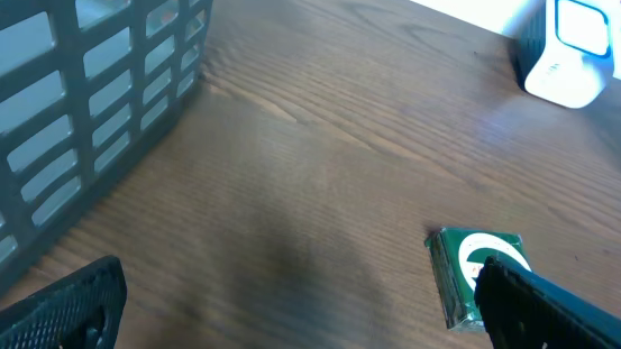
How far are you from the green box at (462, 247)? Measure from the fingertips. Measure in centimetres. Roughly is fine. 19
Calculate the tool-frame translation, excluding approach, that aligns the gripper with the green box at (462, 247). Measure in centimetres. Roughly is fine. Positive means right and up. [11, -10]
